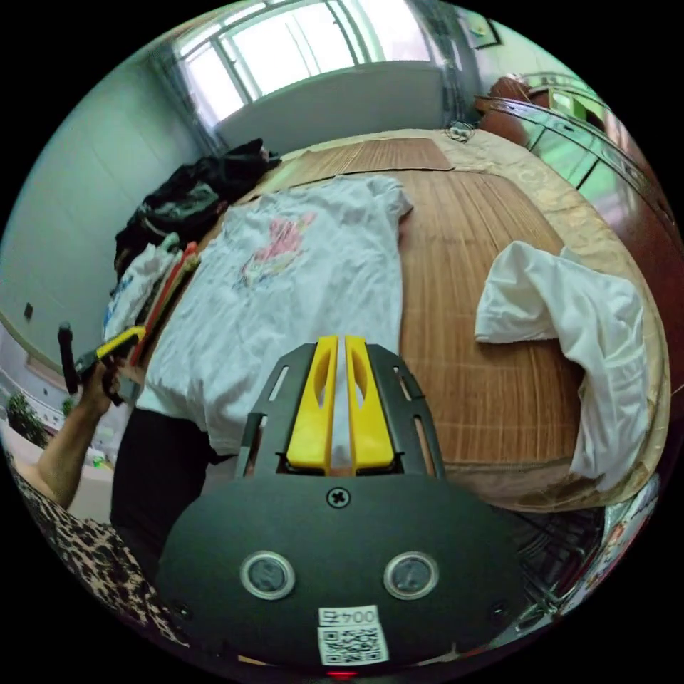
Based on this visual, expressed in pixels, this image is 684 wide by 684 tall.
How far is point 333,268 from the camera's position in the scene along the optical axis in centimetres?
33.7

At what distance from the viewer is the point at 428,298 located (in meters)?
0.266

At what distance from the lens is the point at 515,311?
0.640 feet

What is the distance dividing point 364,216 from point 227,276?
0.352 meters

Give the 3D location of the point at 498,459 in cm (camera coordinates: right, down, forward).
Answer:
(16.6, 11.8, 15.5)

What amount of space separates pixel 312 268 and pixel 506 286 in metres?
0.316

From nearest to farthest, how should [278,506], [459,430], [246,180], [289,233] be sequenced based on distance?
[278,506] → [459,430] → [289,233] → [246,180]

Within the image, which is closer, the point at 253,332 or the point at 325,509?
the point at 325,509

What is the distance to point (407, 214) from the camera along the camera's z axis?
36.9 cm

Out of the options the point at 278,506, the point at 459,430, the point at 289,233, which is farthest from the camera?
the point at 289,233

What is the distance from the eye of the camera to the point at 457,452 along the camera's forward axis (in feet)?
0.570

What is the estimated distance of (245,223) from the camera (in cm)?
54.2

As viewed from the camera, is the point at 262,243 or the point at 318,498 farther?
the point at 262,243

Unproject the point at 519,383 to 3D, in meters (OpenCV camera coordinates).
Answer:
(0.210, 0.041, 0.181)

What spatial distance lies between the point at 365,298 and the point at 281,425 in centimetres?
25.0

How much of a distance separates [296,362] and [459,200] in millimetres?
547

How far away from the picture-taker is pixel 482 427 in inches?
6.94

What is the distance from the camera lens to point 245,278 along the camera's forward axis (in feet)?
1.298

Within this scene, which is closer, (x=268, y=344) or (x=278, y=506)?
(x=278, y=506)

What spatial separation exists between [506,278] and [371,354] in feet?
0.838

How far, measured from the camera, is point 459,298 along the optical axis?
0.253m

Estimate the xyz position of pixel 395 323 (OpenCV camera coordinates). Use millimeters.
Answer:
(67, -33, 255)

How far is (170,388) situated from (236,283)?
11.00 inches
